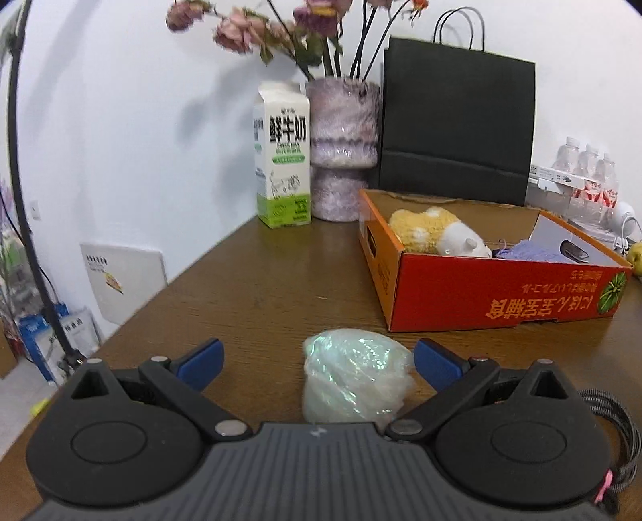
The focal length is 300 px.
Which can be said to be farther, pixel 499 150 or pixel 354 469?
pixel 499 150

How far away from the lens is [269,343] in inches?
8.78

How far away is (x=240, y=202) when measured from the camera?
641 millimetres

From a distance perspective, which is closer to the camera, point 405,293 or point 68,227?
point 405,293

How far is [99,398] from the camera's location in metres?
0.057

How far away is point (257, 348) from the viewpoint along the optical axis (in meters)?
0.217

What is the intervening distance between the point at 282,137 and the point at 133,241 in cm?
61.5

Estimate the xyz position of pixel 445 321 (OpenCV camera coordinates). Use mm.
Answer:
(104, 45, 228)

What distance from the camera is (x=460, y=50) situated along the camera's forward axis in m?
0.338

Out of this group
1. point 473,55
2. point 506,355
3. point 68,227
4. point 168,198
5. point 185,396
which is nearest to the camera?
point 185,396

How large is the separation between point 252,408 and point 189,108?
0.652 meters

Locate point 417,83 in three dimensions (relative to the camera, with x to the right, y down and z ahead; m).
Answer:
(0.150, -0.281, 0.379)

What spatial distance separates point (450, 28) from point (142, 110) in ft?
2.376

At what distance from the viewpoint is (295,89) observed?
0.412 metres

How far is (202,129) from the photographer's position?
1.909 feet

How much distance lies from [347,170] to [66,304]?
137.3 cm

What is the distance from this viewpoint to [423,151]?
421 millimetres

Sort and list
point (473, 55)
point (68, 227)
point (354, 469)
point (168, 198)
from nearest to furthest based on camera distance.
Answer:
point (354, 469) < point (473, 55) < point (168, 198) < point (68, 227)

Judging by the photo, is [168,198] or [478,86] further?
[168,198]

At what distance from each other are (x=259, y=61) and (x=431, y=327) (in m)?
0.581

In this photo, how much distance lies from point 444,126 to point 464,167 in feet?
0.231

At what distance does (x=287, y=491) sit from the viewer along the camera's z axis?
41 mm

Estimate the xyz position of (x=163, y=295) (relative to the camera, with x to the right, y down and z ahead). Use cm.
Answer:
(-16.0, 2.9, 27.7)
